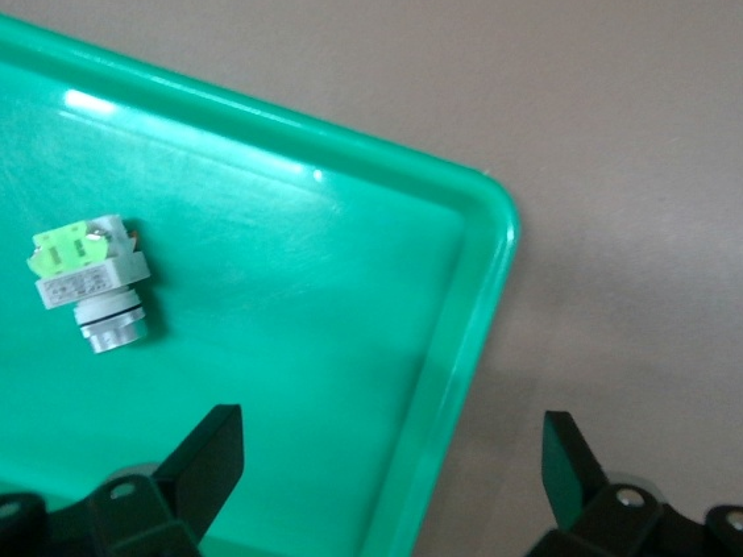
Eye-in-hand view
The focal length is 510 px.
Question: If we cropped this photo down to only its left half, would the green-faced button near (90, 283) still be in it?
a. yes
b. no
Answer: a. yes

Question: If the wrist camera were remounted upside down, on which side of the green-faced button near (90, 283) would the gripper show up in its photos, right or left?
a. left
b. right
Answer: a. left

